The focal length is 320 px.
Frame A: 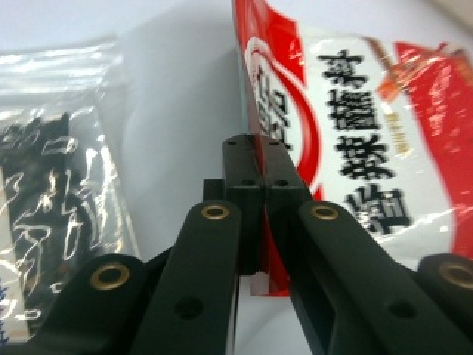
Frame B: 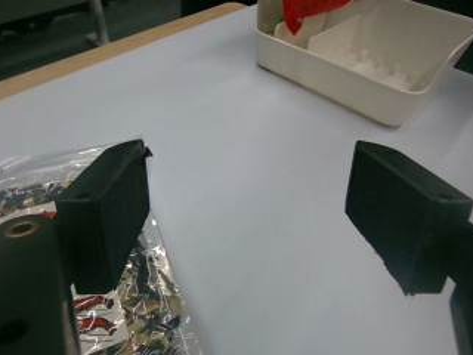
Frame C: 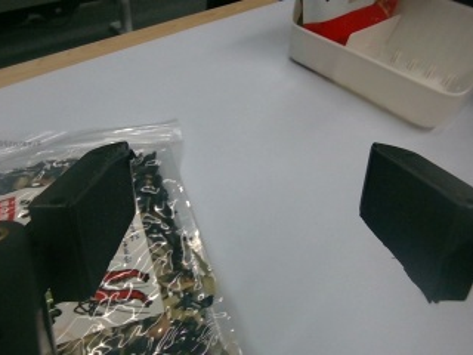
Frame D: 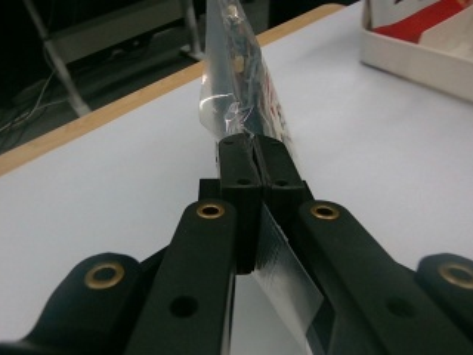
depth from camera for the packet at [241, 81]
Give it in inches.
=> About 5.6 inches.
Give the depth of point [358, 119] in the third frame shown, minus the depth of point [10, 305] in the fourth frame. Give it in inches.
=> 4.6 inches.
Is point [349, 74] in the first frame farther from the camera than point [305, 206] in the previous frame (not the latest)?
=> No.
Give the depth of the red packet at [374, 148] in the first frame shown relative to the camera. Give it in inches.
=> About 6.5 inches.
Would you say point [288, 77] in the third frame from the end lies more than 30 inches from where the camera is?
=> No.
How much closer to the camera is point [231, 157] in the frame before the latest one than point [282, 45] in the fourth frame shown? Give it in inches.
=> 9.0 inches.
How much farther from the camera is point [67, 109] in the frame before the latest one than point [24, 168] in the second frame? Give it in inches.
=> 1.9 inches.
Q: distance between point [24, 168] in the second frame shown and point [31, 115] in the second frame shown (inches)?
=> About 3.6 inches.
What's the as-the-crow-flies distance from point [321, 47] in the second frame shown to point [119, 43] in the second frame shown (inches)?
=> About 12.2 inches.
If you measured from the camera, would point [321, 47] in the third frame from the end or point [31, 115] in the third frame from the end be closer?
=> Point [31, 115] in the third frame from the end.
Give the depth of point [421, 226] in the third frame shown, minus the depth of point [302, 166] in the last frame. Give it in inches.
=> -10.0 inches.
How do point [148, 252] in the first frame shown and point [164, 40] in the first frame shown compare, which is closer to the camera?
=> Point [148, 252] in the first frame shown.
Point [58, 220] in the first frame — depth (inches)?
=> About 4.5 inches.
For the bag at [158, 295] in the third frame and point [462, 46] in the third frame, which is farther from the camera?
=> Point [462, 46] in the third frame.
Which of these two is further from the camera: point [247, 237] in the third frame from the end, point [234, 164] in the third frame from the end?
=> Point [234, 164] in the third frame from the end.
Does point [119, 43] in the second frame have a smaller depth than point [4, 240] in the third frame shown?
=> No.
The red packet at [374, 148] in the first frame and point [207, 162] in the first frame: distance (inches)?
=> About 3.4 inches.
